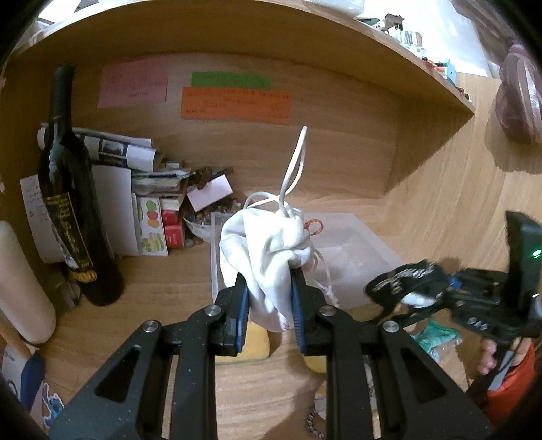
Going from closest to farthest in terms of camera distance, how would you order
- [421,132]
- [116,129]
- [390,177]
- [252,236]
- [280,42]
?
[252,236], [280,42], [116,129], [421,132], [390,177]

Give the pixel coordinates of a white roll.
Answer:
(20, 281)

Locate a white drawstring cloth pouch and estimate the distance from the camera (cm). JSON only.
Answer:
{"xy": [268, 247], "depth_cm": 10.3}

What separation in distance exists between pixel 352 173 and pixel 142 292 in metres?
0.49

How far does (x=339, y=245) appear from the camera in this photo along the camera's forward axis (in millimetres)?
398

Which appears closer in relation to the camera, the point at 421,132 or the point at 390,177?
the point at 421,132

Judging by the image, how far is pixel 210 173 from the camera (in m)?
0.33

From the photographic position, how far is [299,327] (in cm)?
7.2

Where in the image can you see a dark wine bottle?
[73,210]

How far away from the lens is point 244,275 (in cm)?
10.0

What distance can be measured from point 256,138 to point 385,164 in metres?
0.35

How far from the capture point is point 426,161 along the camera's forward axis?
37.4cm

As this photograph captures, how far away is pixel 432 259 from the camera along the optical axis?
0.37m

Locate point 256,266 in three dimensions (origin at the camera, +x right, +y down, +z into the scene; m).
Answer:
(-0.006, 0.022, 0.097)

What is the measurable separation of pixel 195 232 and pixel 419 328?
1.290 feet

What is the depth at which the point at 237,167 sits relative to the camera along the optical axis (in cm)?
39.3

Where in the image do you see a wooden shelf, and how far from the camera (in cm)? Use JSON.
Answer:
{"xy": [305, 44], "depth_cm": 20.4}

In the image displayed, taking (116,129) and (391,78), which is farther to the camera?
(116,129)

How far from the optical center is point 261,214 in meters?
0.11

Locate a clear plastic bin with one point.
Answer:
[352,250]

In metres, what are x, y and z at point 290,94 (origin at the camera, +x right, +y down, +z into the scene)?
(0.039, -0.237, 0.347)
